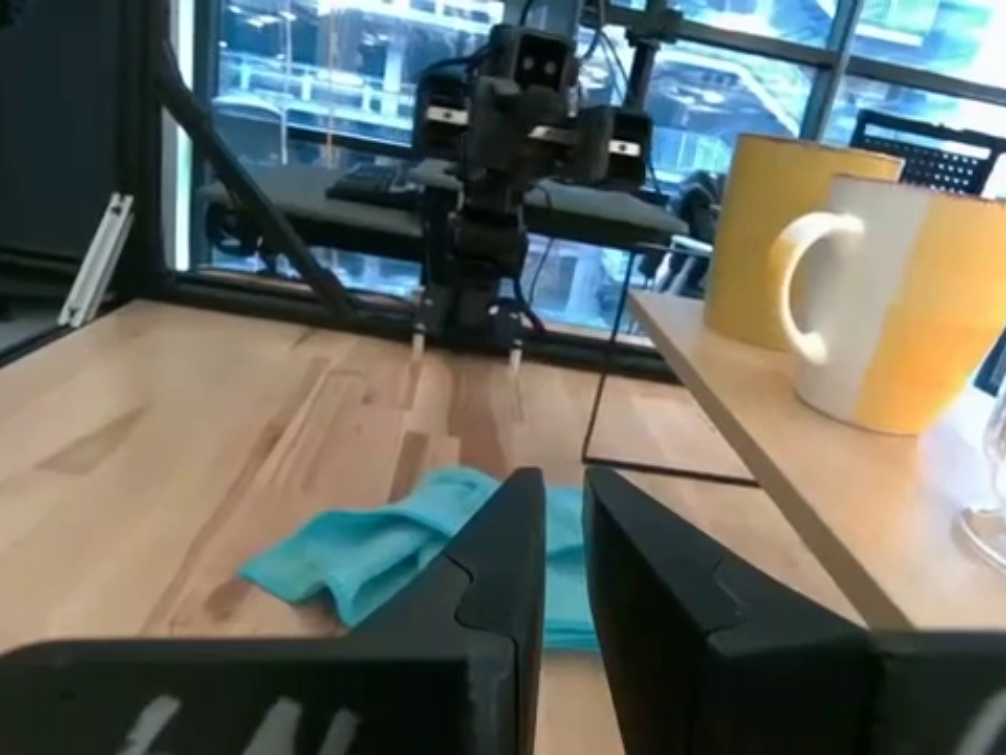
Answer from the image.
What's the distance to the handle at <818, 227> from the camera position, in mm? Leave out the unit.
273

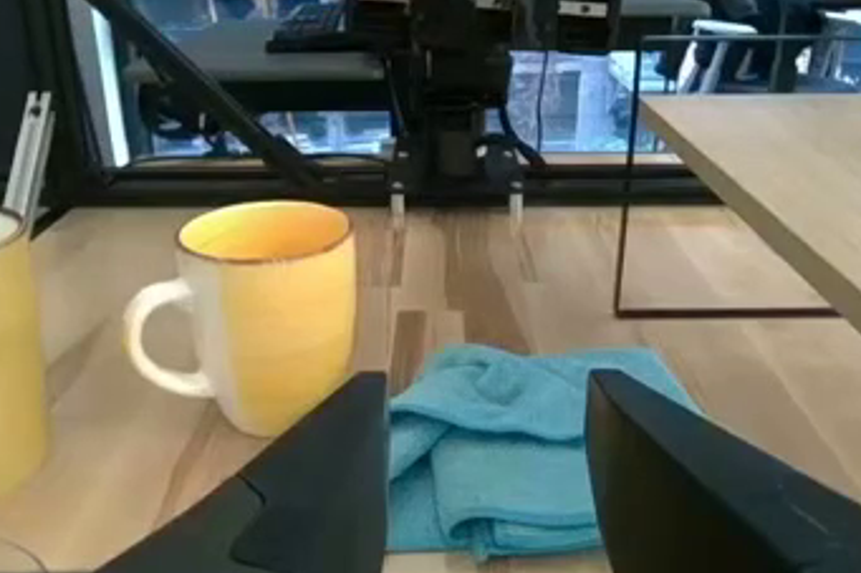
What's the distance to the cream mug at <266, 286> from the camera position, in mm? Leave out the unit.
370

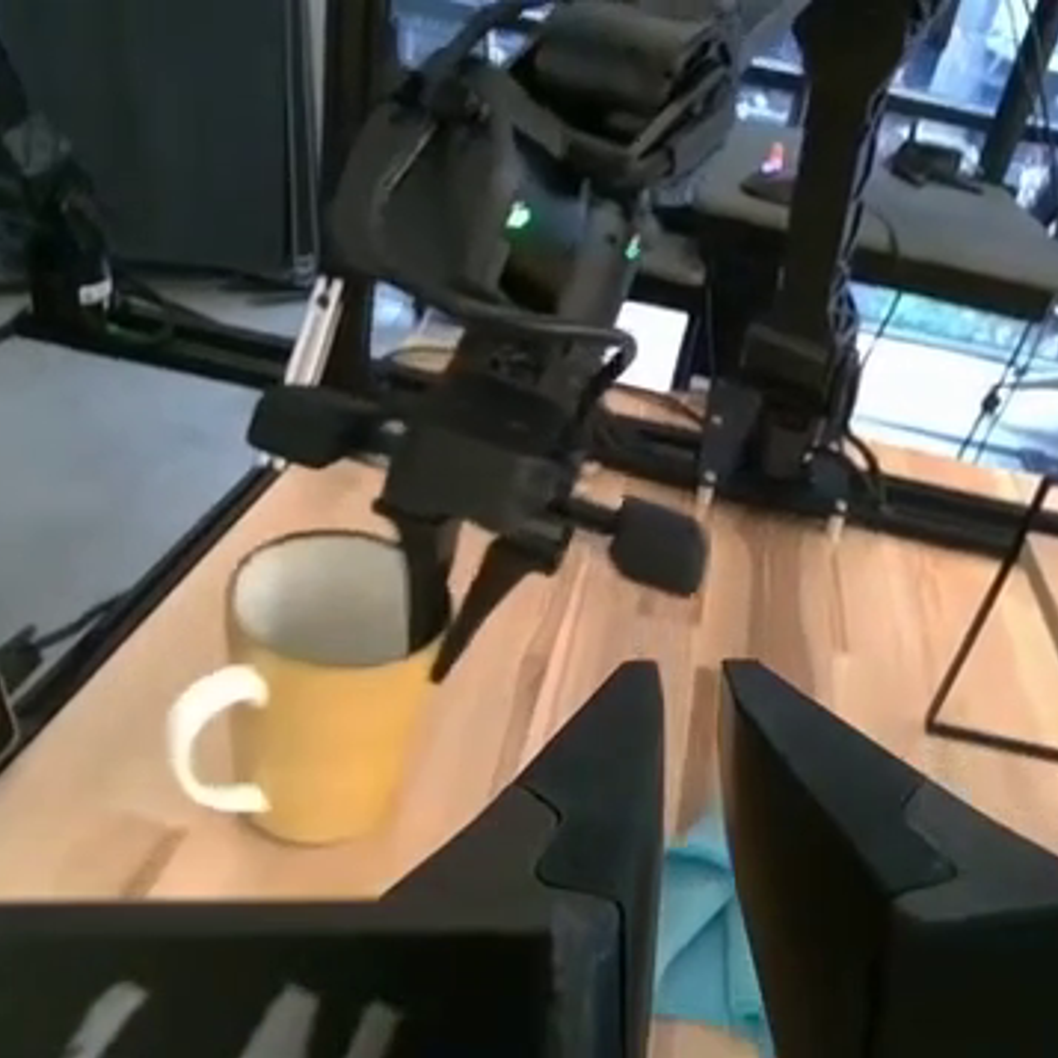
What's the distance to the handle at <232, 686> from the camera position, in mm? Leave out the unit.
376

